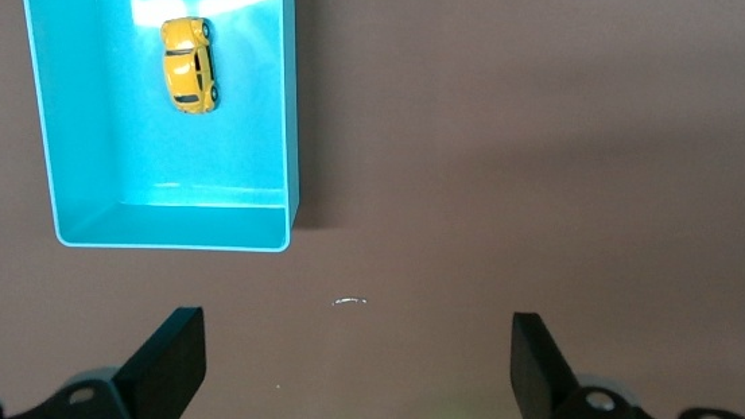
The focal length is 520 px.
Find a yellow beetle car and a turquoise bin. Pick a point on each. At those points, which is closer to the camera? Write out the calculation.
Yellow beetle car: pixel (189, 68), depth: about 55.6 cm
Turquoise bin: pixel (143, 173), depth: about 61.9 cm
Comparison: 55.6 < 61.9
Closer to the camera: yellow beetle car
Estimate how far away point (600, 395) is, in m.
0.106
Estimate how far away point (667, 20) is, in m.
0.570
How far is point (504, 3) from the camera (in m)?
0.568
